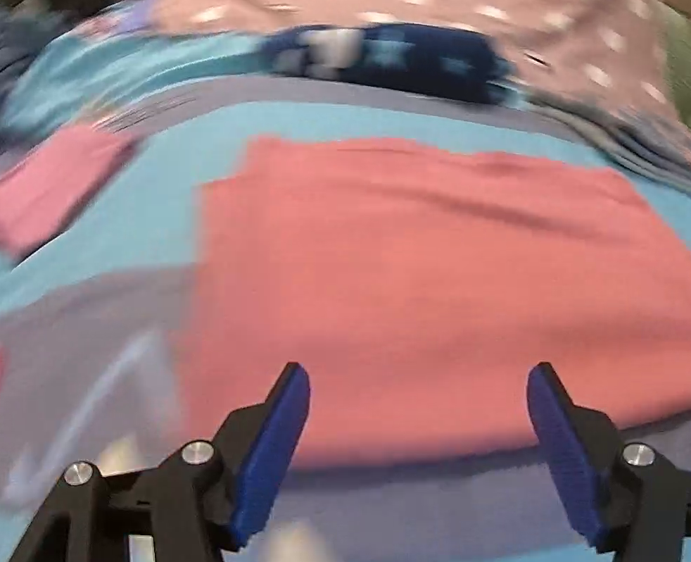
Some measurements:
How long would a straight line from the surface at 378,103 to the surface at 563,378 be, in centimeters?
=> ~36.9 cm.
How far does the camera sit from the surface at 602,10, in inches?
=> ~36.0 in.
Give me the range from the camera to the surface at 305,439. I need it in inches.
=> ~7.2 in.
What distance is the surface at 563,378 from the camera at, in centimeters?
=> ~21.1 cm.
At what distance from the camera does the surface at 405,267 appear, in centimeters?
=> ~26.4 cm.
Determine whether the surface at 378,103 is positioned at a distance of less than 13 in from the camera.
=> No.
